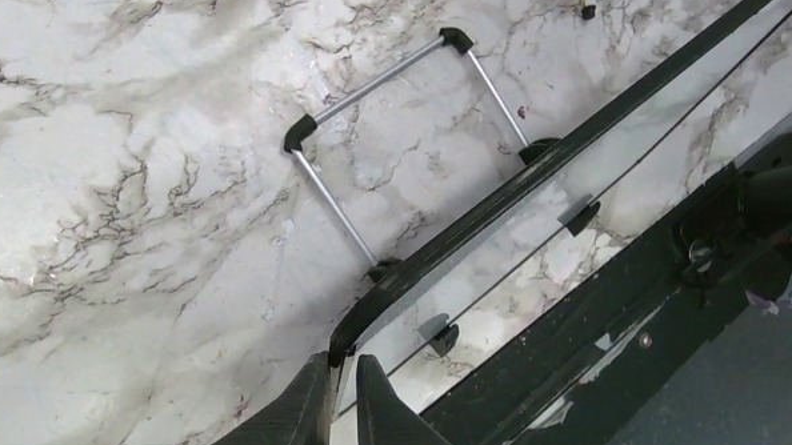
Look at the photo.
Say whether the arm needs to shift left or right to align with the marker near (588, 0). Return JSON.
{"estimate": "right"}
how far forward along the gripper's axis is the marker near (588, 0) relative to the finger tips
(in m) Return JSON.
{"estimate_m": 0.360}
